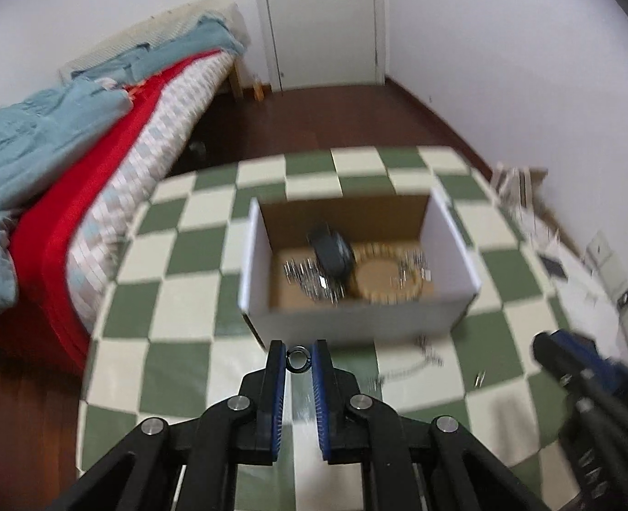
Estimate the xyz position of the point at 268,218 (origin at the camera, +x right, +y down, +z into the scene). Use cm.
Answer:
(-4.6, -3.7, 27.9)

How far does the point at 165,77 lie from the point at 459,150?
1486 millimetres

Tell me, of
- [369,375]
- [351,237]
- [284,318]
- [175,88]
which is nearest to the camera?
[284,318]

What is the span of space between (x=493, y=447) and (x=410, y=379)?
10.9 cm

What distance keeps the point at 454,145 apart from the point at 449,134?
0.238 feet

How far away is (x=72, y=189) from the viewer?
388mm

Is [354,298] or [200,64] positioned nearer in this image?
[354,298]

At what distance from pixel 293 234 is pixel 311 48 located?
2.168 metres

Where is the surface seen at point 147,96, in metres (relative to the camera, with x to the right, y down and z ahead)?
(-0.578, -0.583, 0.752)

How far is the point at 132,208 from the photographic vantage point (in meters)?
0.435

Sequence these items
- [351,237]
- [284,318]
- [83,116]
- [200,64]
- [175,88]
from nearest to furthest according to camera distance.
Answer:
[284,318] < [351,237] < [83,116] < [175,88] < [200,64]

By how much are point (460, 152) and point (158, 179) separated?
1390 mm

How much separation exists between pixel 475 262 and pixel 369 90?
213.3 centimetres

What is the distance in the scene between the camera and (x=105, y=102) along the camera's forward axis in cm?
56.0

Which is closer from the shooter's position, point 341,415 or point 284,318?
point 341,415

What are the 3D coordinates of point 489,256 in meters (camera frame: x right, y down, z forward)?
(0.216, -0.002, 0.295)

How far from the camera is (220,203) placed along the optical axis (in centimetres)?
38.1

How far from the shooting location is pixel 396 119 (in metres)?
1.547

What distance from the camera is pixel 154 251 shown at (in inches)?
13.05

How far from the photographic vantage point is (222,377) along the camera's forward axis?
0.739 feet

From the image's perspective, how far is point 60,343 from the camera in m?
0.342

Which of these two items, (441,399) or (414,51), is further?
(414,51)

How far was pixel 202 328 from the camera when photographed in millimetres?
258
